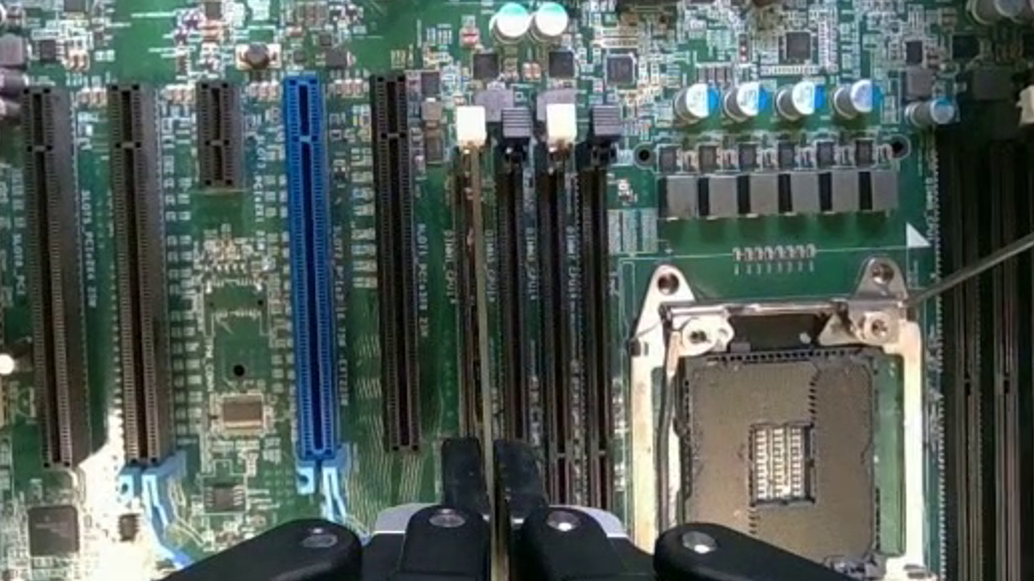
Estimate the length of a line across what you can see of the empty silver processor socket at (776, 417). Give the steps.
Real span ~ 7.8 cm
Opposite edges: (629, 417), (923, 417)
Span in the image = 923 - 629 = 294 px
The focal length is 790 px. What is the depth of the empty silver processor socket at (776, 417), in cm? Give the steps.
Depth = focal length * real span / span in the image = 790 * 7.8 / 294 = 21.0 cm
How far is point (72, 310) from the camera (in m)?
0.189
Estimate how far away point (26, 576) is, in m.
0.194
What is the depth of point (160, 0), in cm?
19.2
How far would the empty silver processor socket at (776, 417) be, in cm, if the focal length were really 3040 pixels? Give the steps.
Depth = focal length * real span / span in the image = 3040 * 7.8 / 294 = 80.7 cm
